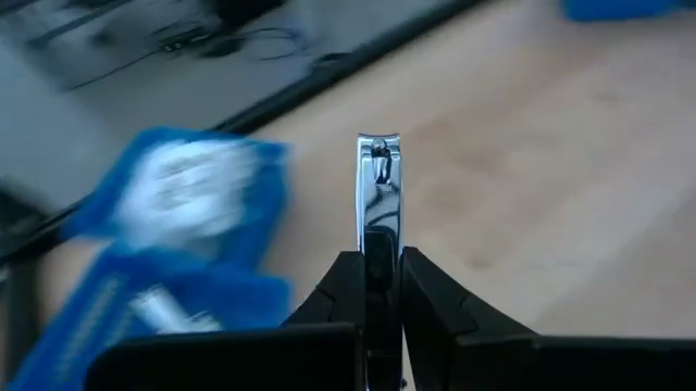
Which of the two, the spot at pixel 99,80 or the spot at pixel 325,120, is further from the camera?
Answer:
spot at pixel 99,80
Distance from the spot at pixel 647,300 to the spot at pixel 325,120 (mm)?
Answer:
307
At what distance from the camera does the spot at pixel 76,295 appear (mm)?
Answer:
240
